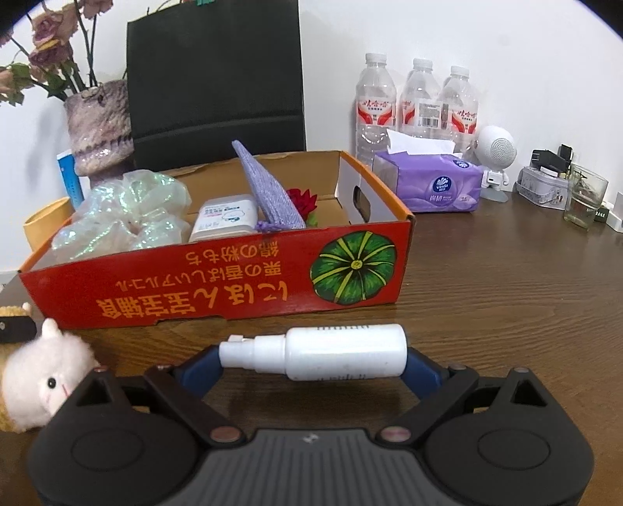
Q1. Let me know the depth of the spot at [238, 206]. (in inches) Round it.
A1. About 11 inches.

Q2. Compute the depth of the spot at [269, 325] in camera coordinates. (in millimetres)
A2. About 204 millimetres.

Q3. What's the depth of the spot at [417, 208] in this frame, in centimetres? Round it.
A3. About 35 centimetres.

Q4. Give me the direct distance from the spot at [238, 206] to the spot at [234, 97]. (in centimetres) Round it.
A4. About 17 centimetres.

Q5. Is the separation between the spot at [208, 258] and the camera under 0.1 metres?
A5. No.

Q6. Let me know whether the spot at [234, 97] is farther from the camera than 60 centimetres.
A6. No.

